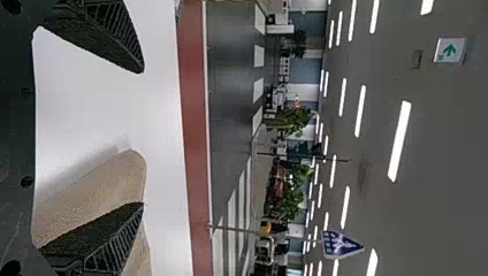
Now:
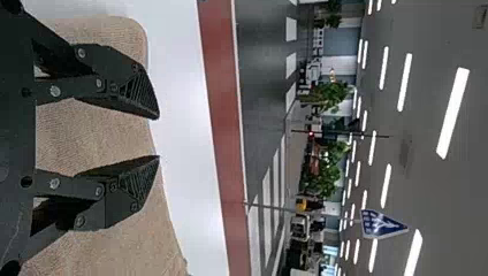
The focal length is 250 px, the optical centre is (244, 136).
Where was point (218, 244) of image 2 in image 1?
[185, 261]
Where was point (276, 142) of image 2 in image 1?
[242, 164]
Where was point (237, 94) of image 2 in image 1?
[206, 116]
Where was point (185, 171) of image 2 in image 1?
[159, 189]
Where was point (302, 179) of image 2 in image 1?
[266, 202]
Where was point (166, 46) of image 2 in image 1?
[149, 76]
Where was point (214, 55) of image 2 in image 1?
[184, 77]
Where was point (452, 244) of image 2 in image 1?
[403, 262]
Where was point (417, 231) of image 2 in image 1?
[372, 250]
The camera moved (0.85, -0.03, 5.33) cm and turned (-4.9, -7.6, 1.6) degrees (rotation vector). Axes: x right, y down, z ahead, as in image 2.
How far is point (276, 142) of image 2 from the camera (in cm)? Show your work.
Match in image 1: (242, 164)
Lens distortion: small
With the camera's turn undone = (242, 164) rotated by (4.9, 7.6, -1.6) degrees = (276, 142)
Shift in x = 276 − 276 = 0 px, too small to triangulate
Depth by eye ≈ 580.6 cm
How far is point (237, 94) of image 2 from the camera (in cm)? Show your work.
Match in image 1: (206, 116)
Lens distortion: small
With the camera's turn undone = (206, 116) rotated by (4.9, 7.6, -1.6) degrees = (238, 95)
Shift in x = 238 − 237 = 1 px, too small to triangulate
Depth by eye ≈ 320.2 cm
